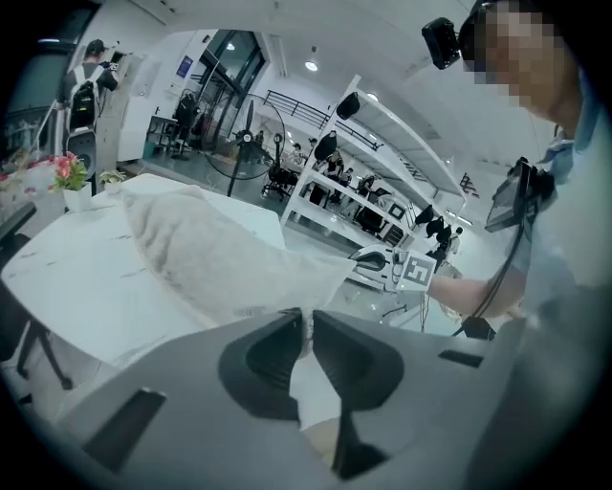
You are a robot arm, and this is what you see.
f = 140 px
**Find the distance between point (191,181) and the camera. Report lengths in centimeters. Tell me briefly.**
The camera is separated from point (191,181) by 167.3 cm.

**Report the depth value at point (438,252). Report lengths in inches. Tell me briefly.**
Point (438,252) is at a depth of 64.0 in.

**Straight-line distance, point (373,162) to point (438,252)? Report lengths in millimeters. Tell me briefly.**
Taking depth into account, point (373,162) and point (438,252) are 1564 mm apart.

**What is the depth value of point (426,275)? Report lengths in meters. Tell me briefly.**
Relative to the camera, point (426,275) sits at a depth of 0.231 m.

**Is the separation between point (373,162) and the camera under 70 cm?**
No.

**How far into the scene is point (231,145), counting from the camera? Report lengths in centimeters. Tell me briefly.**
The camera sees point (231,145) at a depth of 106.0 cm.

